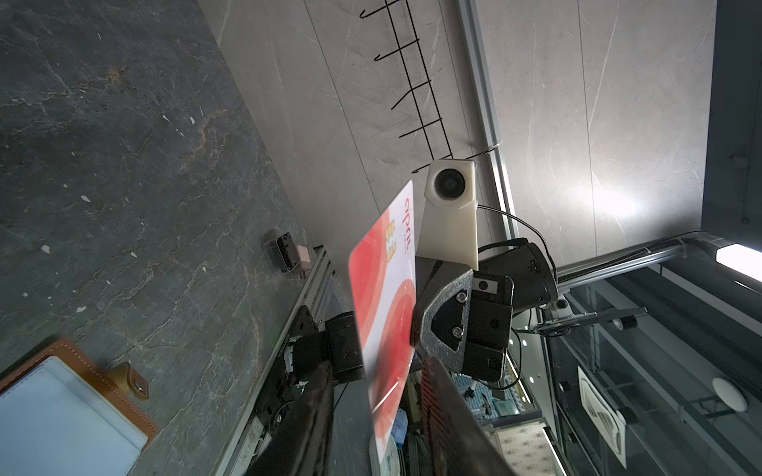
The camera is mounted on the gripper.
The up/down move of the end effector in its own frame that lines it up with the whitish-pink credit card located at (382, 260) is 4 cm up.
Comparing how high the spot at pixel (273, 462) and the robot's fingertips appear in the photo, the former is lower.
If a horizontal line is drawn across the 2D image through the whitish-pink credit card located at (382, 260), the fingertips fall below it.
